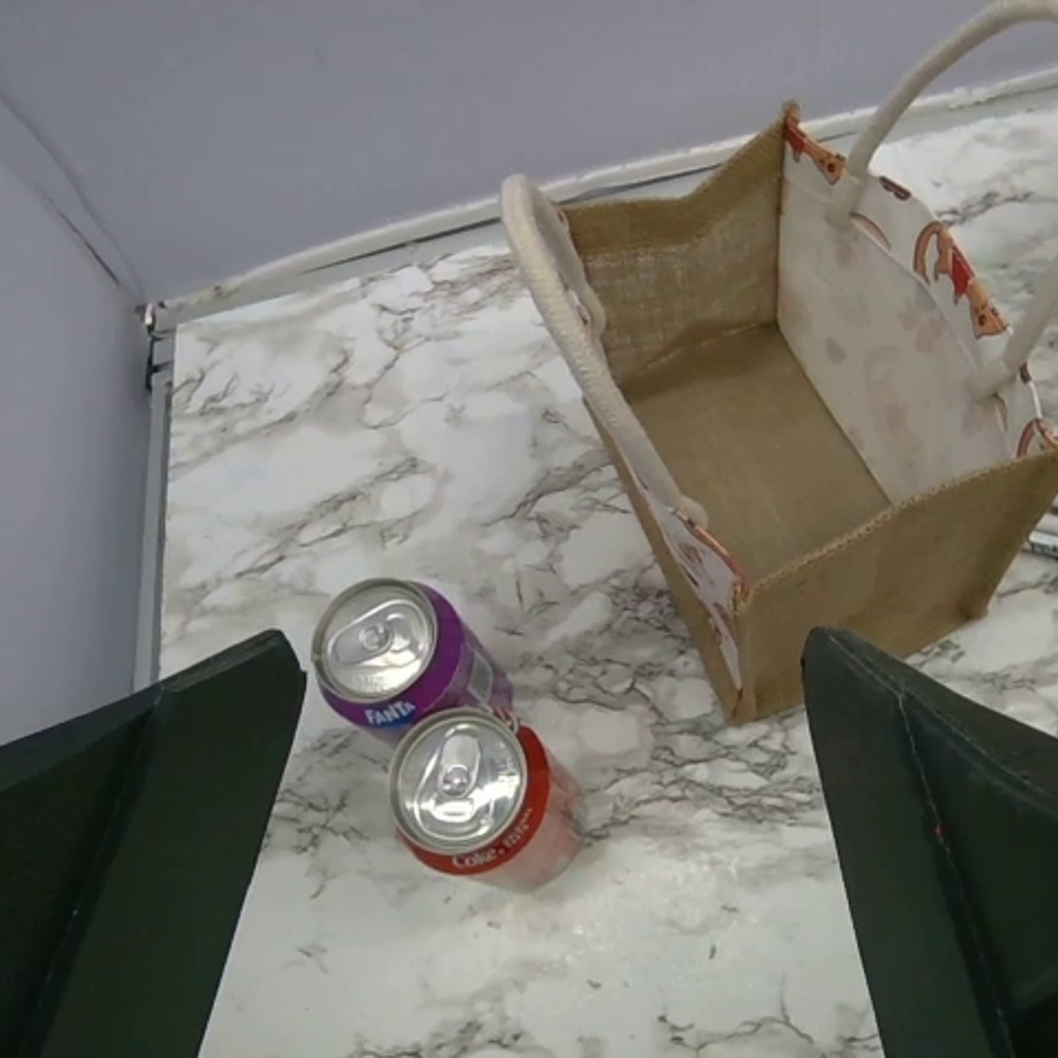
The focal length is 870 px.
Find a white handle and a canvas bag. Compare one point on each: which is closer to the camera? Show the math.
White handle: at (536, 232), depth: about 25.5 cm
Canvas bag: at (796, 364), depth: about 51.0 cm
Comparison: 25.5 < 51.0
Closer to the camera: white handle
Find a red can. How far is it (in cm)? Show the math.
Position in the image: (483, 799)
Edge pixels: (468, 876), (506, 722)
Apparent span = sqrt((506 - 468)^2 + (876 - 722)^2) = 159 px
Physical span: about 5.7 cm
Distance from the camera = focal length * physical span / apparent span = 870 * 5.7 / 159 = 31.2 cm
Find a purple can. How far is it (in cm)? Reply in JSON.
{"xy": [400, 660], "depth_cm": 34.8}
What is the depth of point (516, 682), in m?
0.457
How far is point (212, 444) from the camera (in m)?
0.558
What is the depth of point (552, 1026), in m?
0.384
